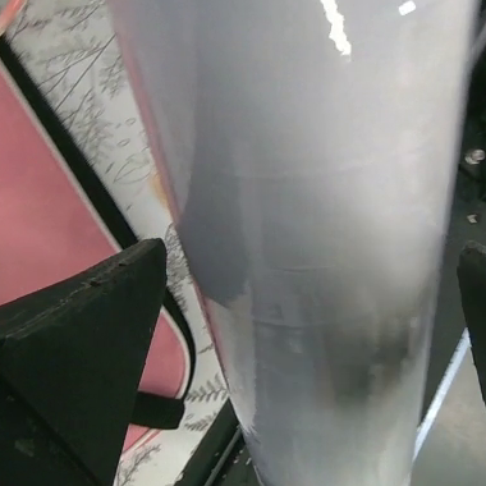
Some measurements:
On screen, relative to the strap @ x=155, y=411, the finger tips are higher.
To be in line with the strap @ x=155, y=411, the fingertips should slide 0.092 m left.
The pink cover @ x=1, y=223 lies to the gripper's left.
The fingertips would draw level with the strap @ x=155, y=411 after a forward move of 0.006 m.
